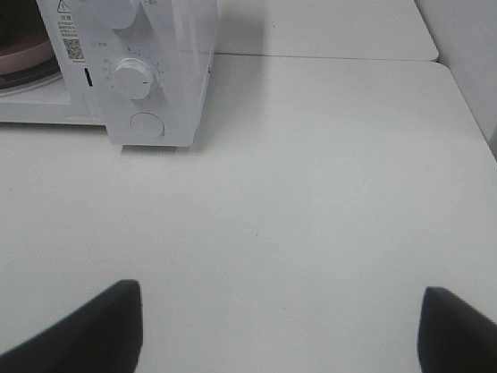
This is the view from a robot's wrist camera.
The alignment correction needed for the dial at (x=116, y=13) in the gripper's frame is 14.0 centimetres to the left and 8.2 centimetres up.
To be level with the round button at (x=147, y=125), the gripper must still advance 39.2 centimetres.
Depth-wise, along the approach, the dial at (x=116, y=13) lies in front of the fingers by 32.2 centimetres.
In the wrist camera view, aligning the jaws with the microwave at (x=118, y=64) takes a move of 15.6 centimetres to the left and 3.7 centimetres up.
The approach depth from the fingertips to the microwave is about 35.8 centimetres.
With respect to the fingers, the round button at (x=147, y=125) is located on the left.
